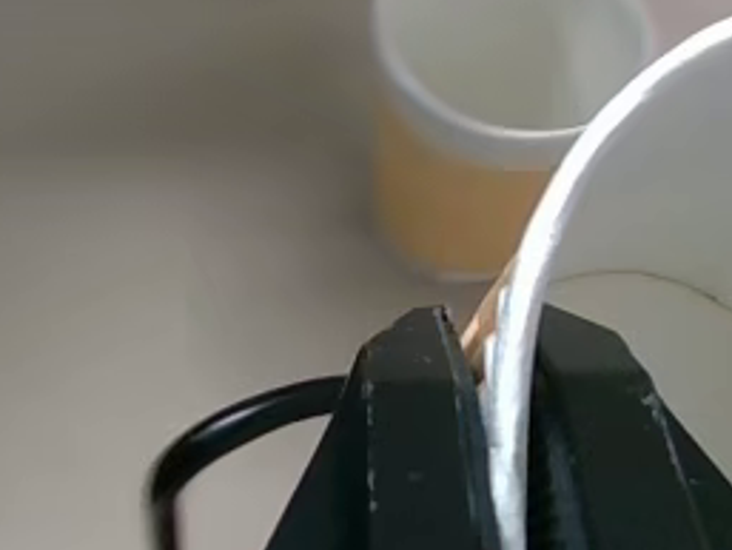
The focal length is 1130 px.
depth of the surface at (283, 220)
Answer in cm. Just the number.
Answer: 37.0
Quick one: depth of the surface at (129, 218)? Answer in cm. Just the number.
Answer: 36.5
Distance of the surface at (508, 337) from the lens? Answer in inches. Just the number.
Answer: 3.1
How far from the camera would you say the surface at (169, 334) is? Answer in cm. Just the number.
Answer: 34.7
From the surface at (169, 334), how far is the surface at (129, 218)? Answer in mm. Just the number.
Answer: 44
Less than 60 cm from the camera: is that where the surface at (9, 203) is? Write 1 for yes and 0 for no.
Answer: 1
